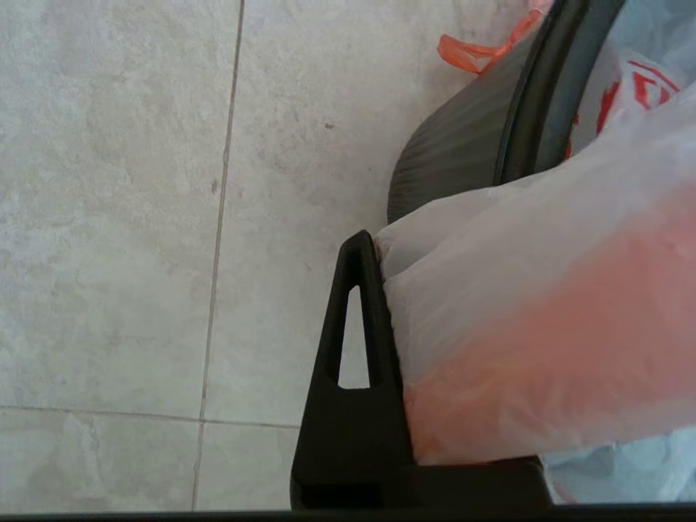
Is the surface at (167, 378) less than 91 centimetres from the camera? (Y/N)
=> Y
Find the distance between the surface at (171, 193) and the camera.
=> 36.6 centimetres
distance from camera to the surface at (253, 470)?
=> 40.3 centimetres
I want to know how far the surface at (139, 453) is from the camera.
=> 38.6 centimetres
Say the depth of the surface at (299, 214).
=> 38.3 centimetres
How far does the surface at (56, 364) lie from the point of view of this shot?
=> 36.8 centimetres
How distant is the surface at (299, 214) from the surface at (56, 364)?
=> 22.9 centimetres
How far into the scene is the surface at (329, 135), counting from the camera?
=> 37.9 centimetres
